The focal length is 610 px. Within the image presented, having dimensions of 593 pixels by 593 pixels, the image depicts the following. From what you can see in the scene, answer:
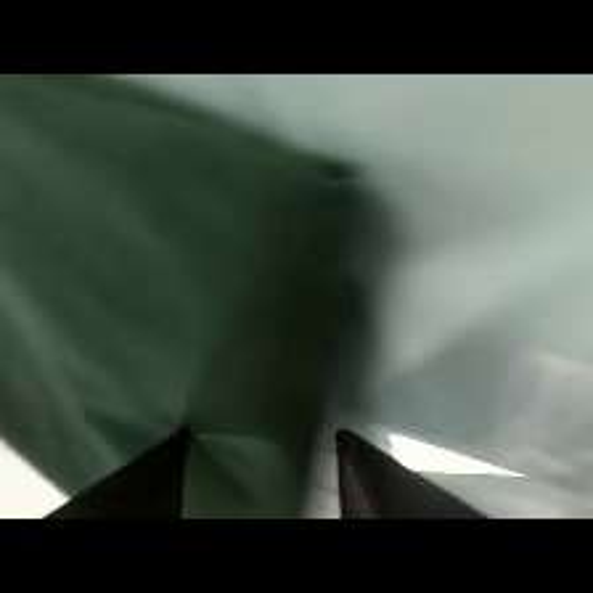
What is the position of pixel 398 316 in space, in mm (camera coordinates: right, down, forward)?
(35, -3, 151)

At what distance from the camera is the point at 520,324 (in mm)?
128

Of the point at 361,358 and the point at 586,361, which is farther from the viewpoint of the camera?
the point at 361,358

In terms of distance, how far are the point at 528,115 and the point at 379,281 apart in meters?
0.053

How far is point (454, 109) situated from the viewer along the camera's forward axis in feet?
0.382

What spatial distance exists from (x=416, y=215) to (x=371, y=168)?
0.59 inches

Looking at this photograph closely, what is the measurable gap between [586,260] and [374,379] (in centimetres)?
6.8

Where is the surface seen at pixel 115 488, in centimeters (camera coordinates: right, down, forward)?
(-3.4, 3.8, 14.4)

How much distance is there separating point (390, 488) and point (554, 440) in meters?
0.039

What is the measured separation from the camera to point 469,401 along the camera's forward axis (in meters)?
0.147

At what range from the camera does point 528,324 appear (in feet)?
0.415

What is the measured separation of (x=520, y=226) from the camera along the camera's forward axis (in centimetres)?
11.8

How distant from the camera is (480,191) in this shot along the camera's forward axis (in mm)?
121

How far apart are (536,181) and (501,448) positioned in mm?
66

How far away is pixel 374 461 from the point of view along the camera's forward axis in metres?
0.165

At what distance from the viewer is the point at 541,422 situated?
135mm

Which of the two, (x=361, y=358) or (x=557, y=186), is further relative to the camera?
(x=361, y=358)

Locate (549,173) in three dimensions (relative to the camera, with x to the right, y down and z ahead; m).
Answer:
(0.053, -0.028, 0.110)

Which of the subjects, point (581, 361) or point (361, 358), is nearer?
point (581, 361)

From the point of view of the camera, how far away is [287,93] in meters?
0.143

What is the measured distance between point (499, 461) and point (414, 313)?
4.2 centimetres
